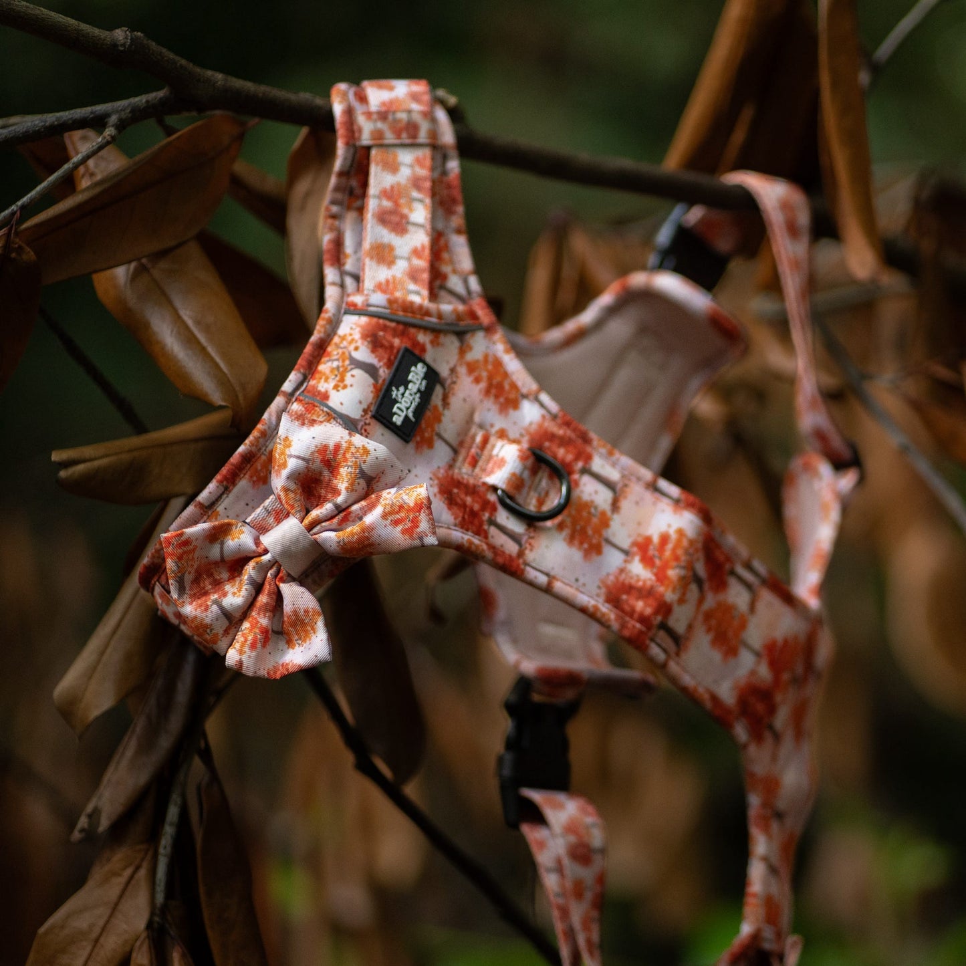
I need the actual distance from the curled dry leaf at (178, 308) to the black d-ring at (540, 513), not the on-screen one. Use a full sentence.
The actual distance between the curled dry leaf at (178, 308) and the black d-ring at (540, 513) is close to 14.0 centimeters.
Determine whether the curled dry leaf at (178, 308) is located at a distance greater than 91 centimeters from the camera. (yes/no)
no
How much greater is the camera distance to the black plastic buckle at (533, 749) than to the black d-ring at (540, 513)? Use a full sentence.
The depth of the black plastic buckle at (533, 749) minus the depth of the black d-ring at (540, 513) comes out to 6.7 centimeters.
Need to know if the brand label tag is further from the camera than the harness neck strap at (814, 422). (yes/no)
no
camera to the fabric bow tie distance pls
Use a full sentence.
Along the camera's viewing axis, the fabric bow tie is 39.9 centimeters out.
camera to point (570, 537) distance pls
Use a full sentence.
The camera is separated from point (570, 537) by 44.8 centimeters.
